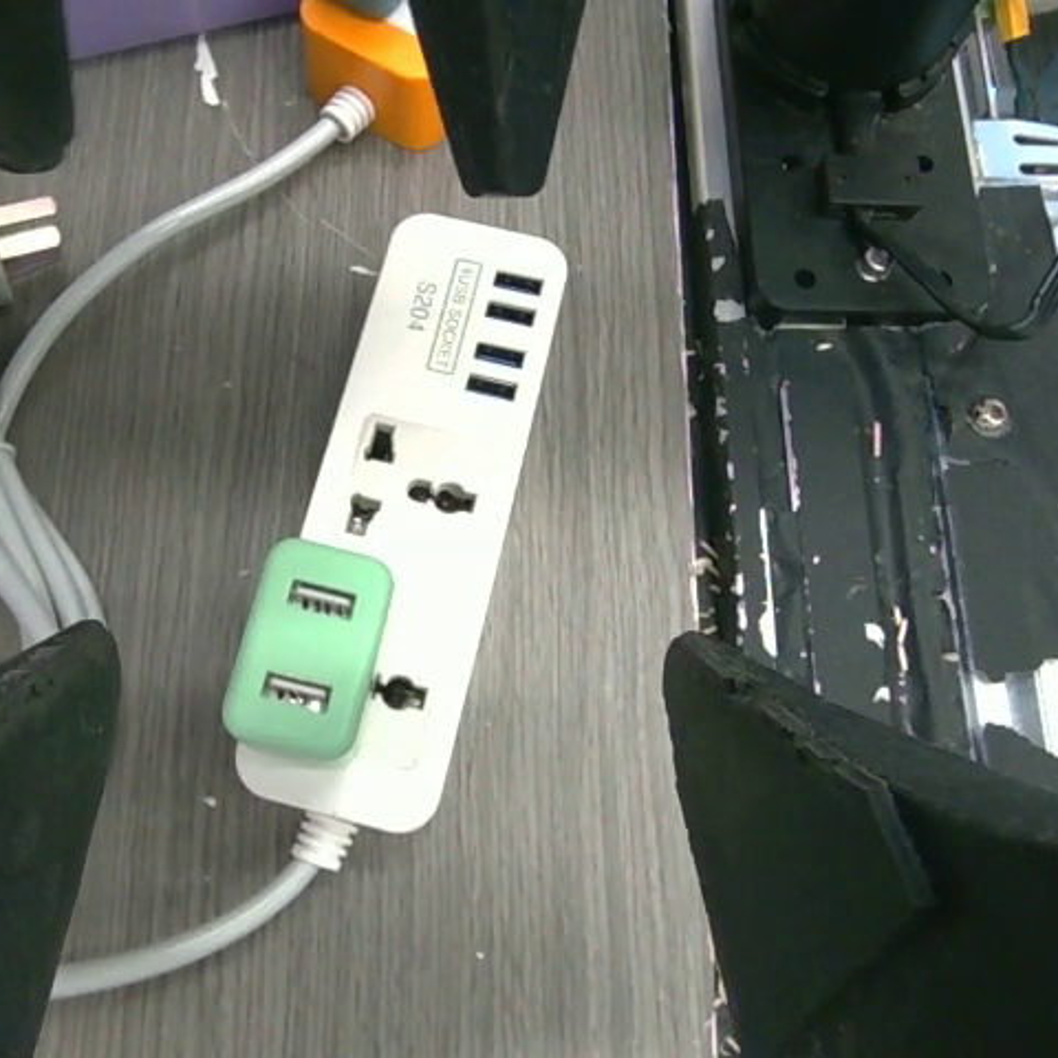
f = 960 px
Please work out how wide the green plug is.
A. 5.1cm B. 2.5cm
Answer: B
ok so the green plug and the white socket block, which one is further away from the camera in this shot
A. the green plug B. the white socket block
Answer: B
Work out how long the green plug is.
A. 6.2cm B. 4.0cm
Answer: B
